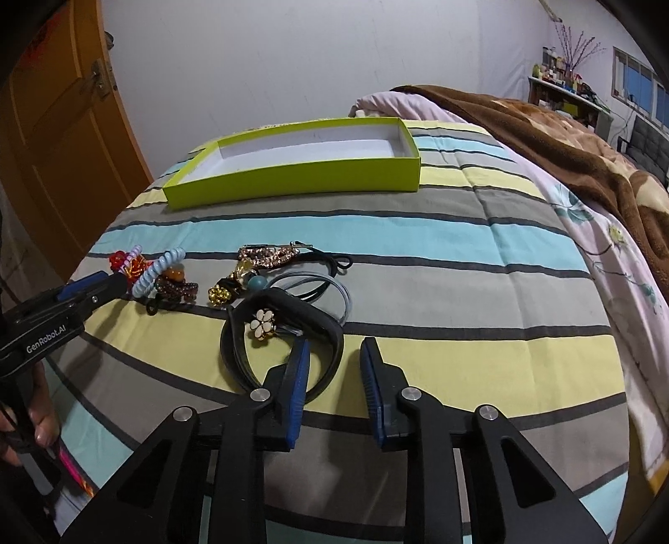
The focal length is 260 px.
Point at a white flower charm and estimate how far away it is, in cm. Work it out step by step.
Position in the image: (263, 327)
Endpoints: (260, 309), (264, 339)
Size in pixels = sqrt((264 - 260)^2 + (339 - 309)^2) = 30 px
Physical size: about 1.6 cm
Distance from the camera = focal length * physical size / size in pixels = 260 * 1.6 / 30 = 13.9 cm
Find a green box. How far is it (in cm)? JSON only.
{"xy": [270, 167], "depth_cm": 21.3}
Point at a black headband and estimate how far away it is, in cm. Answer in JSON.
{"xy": [293, 312], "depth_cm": 12.8}
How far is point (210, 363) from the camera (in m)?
0.132
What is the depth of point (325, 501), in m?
0.080
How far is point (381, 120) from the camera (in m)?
0.296
